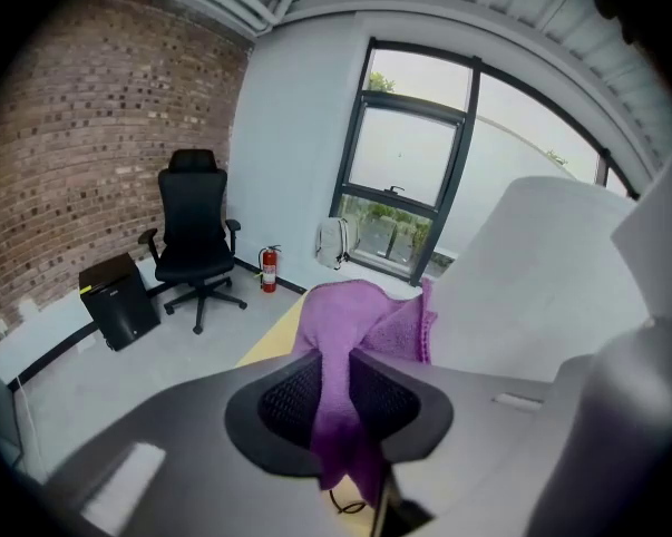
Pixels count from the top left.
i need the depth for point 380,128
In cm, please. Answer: 113.3 cm
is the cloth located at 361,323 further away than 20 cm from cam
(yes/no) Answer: no
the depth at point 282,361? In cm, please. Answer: 8.5 cm
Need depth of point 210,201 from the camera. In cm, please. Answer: 101.8 cm
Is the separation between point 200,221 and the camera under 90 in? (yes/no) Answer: yes
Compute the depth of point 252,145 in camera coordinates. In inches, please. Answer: 48.4 in
